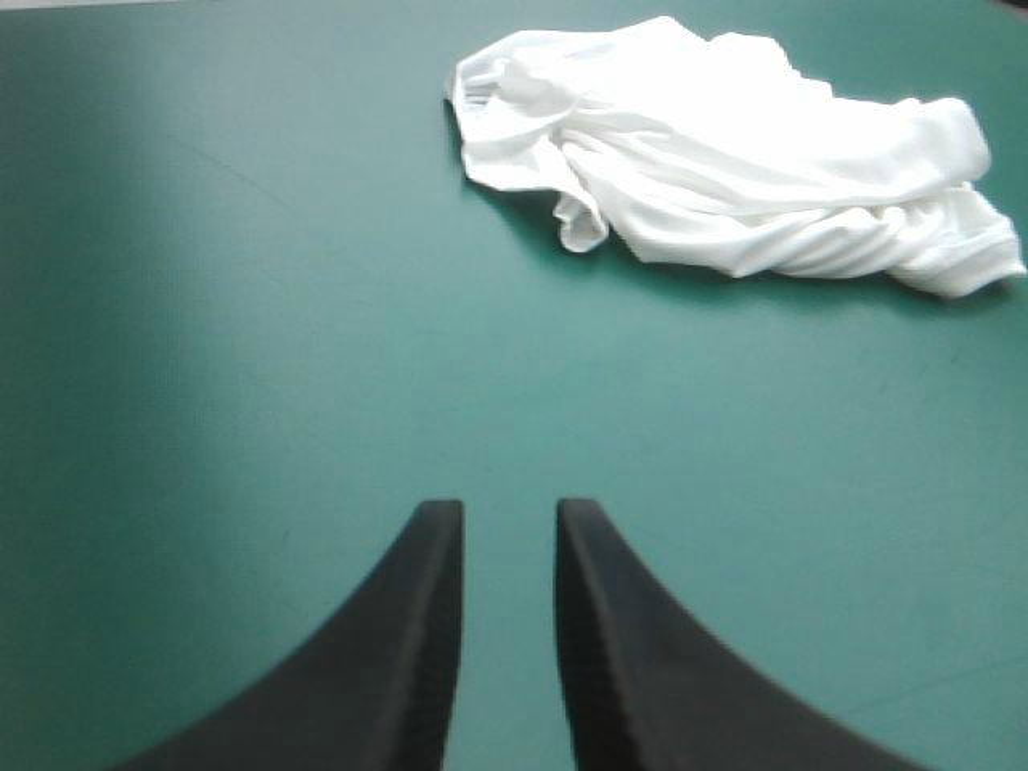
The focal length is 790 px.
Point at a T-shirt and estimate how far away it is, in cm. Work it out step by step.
Position in the image: (723, 145)
Opposite edges: (456, 109), (975, 190)
Span in pixels = √((975 - 456)² + (190 - 109)²) = 525 px
Actual span ≈ 32.8 cm
Depth = focal length × actual span / span in pixels = 790 × 32.8 / 525 = 49.4 cm
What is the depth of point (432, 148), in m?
0.511
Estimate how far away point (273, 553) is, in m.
0.293
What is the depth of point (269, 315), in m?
0.383
